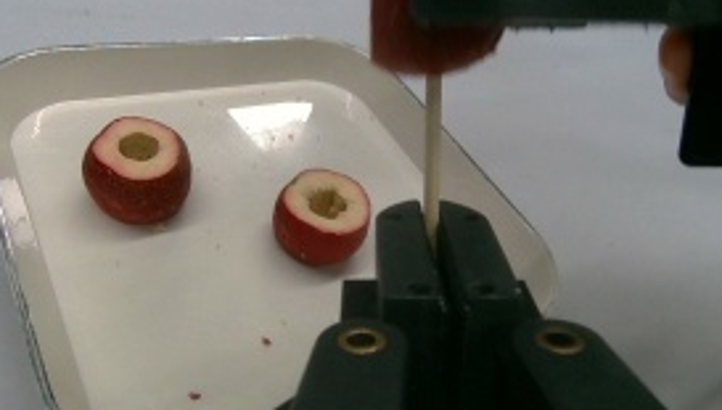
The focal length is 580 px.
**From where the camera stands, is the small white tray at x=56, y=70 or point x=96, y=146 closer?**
point x=96, y=146

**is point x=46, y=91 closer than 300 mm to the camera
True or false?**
true

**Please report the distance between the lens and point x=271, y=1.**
295 mm

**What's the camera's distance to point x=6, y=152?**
175 mm

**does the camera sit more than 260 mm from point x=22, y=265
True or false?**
false

